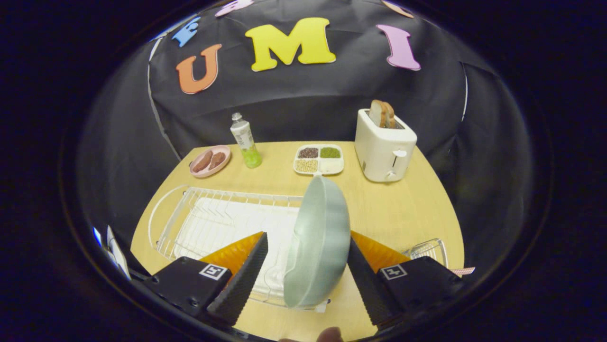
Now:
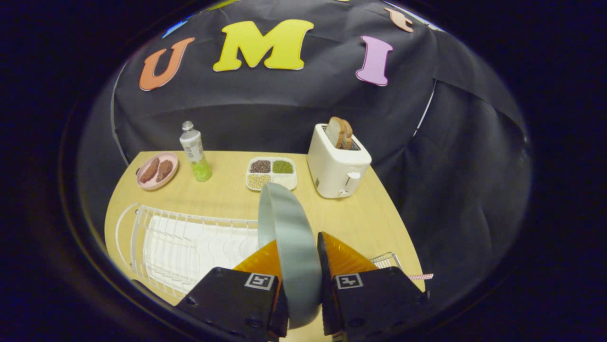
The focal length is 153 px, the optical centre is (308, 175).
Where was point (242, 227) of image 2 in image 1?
[283, 205]
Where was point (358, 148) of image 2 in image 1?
[402, 127]
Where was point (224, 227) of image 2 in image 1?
[266, 206]
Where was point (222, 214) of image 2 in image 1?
[267, 195]
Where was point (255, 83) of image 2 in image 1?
[295, 78]
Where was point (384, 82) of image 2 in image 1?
[417, 67]
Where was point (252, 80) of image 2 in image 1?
[291, 76]
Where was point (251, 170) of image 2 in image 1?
[299, 156]
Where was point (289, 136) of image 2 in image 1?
[335, 125]
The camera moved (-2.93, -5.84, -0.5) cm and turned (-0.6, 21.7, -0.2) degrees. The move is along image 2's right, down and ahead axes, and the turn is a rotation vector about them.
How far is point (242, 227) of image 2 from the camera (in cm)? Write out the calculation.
In image 1: (283, 205)
Lens distortion: too large to triangulate
Depth by eye ≈ 32.0 cm
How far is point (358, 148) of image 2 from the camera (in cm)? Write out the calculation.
In image 1: (402, 127)
Lens distortion: too large to triangulate
Depth by eye ≈ 37.7 cm
